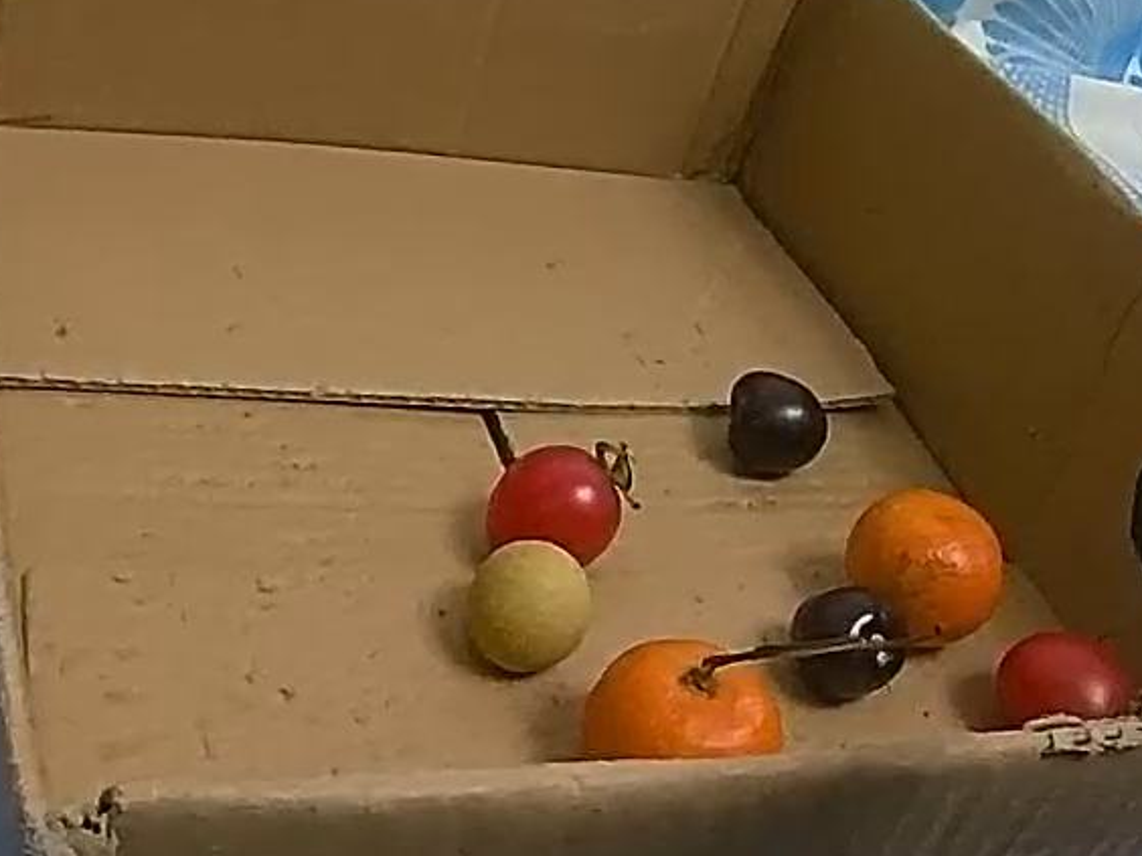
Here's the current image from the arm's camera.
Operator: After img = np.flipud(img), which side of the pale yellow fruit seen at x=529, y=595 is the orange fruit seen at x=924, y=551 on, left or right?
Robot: right
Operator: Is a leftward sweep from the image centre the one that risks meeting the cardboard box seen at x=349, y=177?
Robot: yes
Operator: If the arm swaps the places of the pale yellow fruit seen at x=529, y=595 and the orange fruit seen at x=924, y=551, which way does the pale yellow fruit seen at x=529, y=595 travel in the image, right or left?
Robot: right
